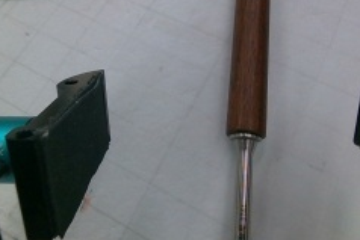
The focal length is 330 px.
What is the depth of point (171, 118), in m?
0.154
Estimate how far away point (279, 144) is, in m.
0.147
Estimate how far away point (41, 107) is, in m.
0.159
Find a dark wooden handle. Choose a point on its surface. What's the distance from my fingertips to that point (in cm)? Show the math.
Where the fingertips would meet: at (227, 95), depth ~ 11.4 cm
Dark wooden handle: at (250, 29), depth ~ 15.7 cm
Forward = object depth - fingertip depth = 15.7 - 11.4 = 4.3 cm
Right of the fingertips ~ 1.5 cm
Down from the fingertips ~ -2.9 cm
Distance = sqrt(forward**2 + right**2 + down**2) = sqrt(4.3**2 + 1.5**2 + (-2.9)**2) = 5.4 cm
